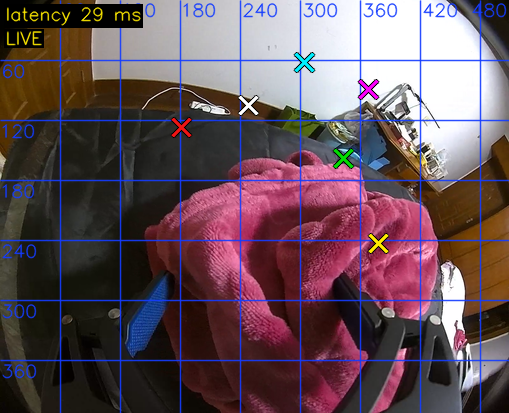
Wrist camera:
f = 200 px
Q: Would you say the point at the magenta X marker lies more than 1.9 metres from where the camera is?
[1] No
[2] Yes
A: [1] No
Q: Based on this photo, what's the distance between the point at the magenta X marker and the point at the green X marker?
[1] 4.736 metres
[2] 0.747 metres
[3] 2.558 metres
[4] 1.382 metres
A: [4] 1.382 metres
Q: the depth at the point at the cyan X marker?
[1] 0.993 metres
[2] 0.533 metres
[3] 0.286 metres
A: [1] 0.993 metres
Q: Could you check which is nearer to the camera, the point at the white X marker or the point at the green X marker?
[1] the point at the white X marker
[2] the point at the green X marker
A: [2] the point at the green X marker
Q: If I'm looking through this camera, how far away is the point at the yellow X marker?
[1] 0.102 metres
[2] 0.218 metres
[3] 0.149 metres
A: [1] 0.102 metres
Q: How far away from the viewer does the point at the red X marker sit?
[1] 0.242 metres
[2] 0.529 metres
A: [1] 0.242 metres
